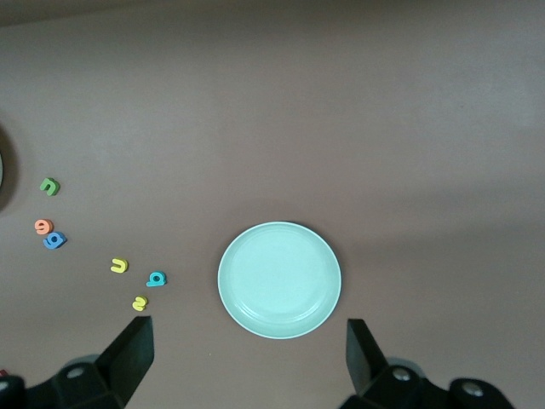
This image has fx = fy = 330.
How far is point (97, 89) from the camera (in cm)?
51.9
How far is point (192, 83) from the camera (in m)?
0.51
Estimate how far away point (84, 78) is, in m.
0.52
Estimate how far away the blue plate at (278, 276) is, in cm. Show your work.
Actual size ≈ 19.7 cm
Edges: (218, 280), (341, 280)
Size in pixels = 341 - 218 = 123 px
Depth = focal length * actual size / size in pixels = 330 * 19.7 / 123 = 52.9 cm
